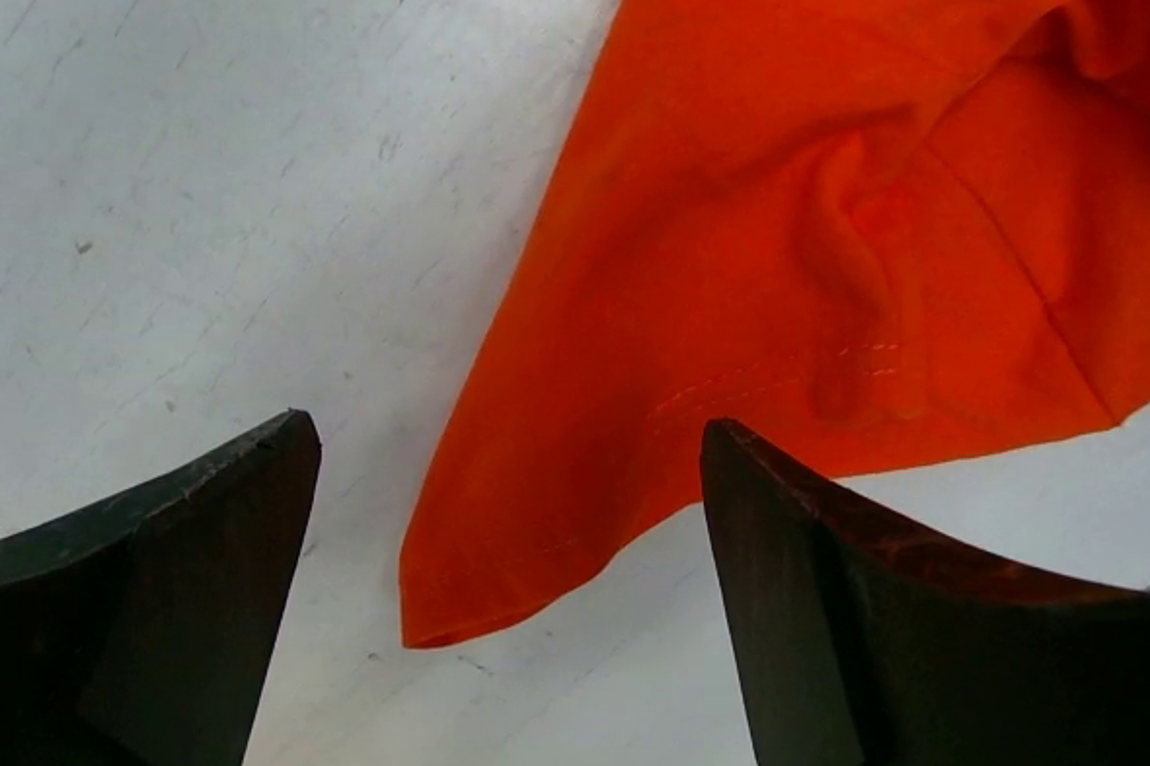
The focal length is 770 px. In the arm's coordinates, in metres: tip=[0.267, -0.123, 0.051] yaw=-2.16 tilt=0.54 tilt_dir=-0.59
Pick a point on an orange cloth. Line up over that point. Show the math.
Orange cloth: at (856, 213)
Where the gripper would land: (510, 385)
Gap right in the picture ≈ 0.073 m
Gap up in the picture ≈ 0.039 m
Picture right, in the arm's axes = (cos(yaw), sin(yaw)) = (cos(-2.16), sin(-2.16)) = (-0.556, -0.831)
Picture up, in the arm's axes = (-sin(yaw), cos(yaw)) = (0.831, -0.556)
Move = gap right * picture right + gap up * picture up = 0.073 * (-0.556, -0.831) + 0.039 * (0.831, -0.556) = (-0.008, -0.082) m
Target = tip + move = (0.267, -0.123) + (-0.008, -0.082) = (0.259, -0.205) m
Distance to move = sqrt((-0.008)^2 + (-0.082)^2) = 0.082 m
Already lined up (within 0.02 m)? 0.082 >= 0.02, so no
